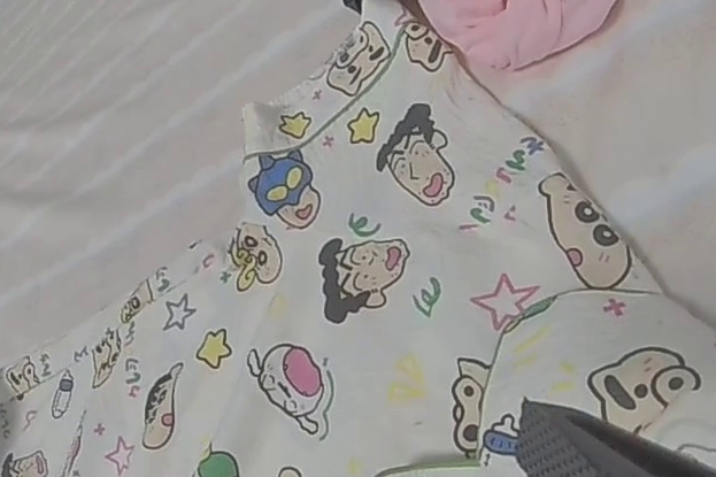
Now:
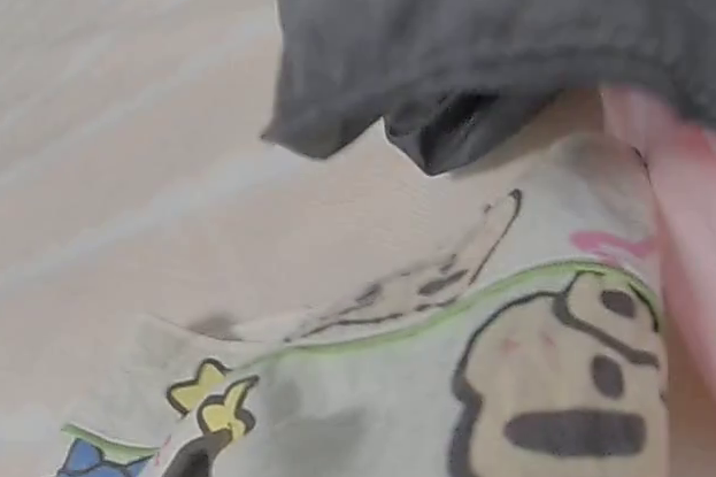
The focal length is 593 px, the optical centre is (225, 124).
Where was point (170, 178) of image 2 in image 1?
[248, 54]
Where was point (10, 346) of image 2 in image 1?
[175, 159]
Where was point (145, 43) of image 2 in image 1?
[204, 1]
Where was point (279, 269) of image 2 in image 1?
[312, 65]
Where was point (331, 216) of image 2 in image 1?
[329, 41]
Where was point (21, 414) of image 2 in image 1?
[196, 178]
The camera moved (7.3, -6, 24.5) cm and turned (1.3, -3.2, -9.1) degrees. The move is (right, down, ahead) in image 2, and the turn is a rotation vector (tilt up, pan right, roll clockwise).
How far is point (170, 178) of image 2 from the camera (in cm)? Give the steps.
In image 1: (248, 54)
Lens distortion: small
Corrected for the turn = (248, 54) rotated by (-1.3, 3.2, 9.1) degrees = (291, 74)
Parallax in x = 291 − 170 = 121 px
Pixels from centre = 291 − 225 = 66 px
Depth = (focal length × move right − pixels from centre × move ahead) / parallax = (593 × 7.3 − 66 × 24.5) / 121 = (4328.9 − 1617) / 121 = 2711.9 / 121 = 22.4 cm
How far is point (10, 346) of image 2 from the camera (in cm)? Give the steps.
In image 1: (175, 159)
Lens distortion: too large to triangulate
Depth by eye ≈ 23.8 cm
